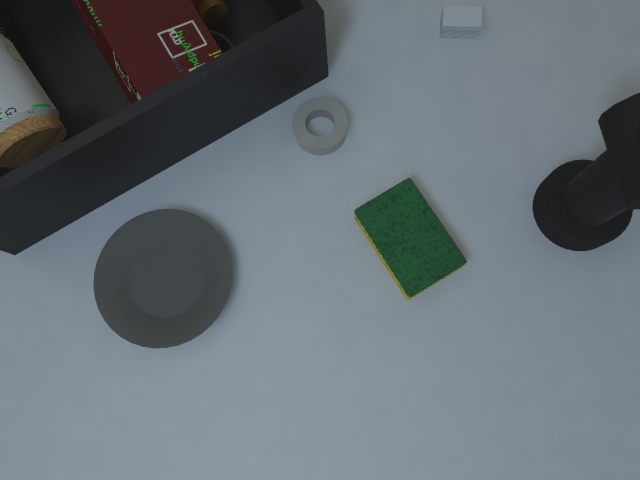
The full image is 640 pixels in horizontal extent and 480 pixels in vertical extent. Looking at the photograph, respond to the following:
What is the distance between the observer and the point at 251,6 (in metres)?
0.666

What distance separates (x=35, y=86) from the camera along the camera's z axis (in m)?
0.538

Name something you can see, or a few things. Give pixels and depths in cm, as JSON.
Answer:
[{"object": "sponge", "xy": [409, 238], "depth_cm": 56.8}]

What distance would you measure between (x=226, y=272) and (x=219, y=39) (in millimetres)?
267

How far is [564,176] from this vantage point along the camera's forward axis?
56.7 centimetres

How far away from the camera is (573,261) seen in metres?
0.582

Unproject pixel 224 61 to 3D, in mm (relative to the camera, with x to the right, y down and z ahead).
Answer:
(-88, -165, 520)

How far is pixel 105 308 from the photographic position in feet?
1.900

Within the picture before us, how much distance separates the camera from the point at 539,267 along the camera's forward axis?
0.582m

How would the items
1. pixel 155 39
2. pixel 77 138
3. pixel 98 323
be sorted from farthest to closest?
pixel 98 323 → pixel 155 39 → pixel 77 138

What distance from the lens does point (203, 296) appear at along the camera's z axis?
23.10 inches

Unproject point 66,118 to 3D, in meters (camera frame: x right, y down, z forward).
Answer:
(-0.291, -0.139, 0.645)

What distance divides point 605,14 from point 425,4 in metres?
0.204

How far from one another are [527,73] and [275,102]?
28.5cm

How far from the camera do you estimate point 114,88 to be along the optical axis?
651 mm

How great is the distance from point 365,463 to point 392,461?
0.026 m

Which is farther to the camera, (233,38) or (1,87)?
(233,38)

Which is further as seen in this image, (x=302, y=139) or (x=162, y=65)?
(x=302, y=139)
